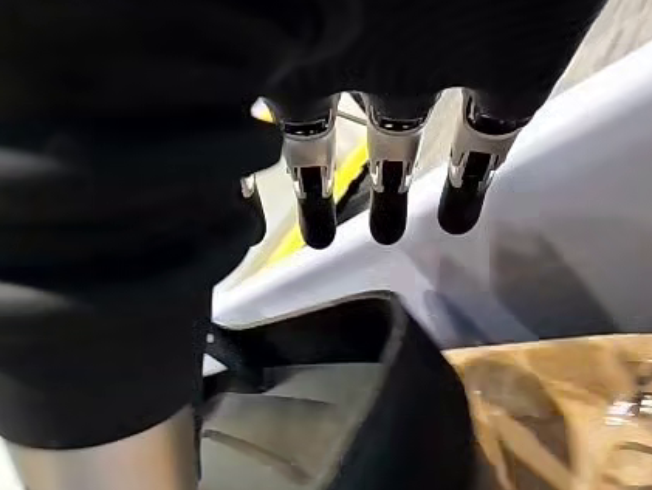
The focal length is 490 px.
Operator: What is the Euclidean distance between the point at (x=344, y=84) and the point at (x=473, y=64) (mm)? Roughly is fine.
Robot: 20
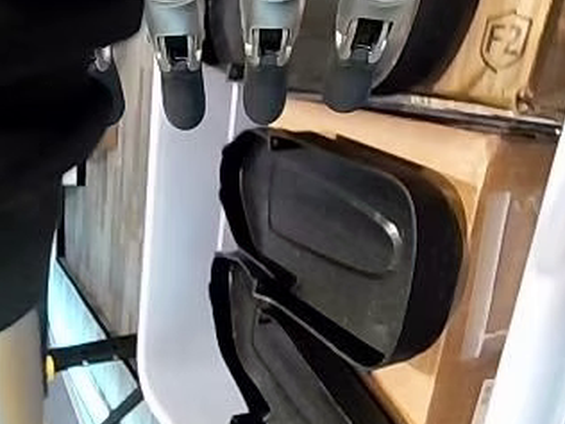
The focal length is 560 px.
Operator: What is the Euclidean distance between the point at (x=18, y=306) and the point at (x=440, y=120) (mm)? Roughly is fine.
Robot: 314
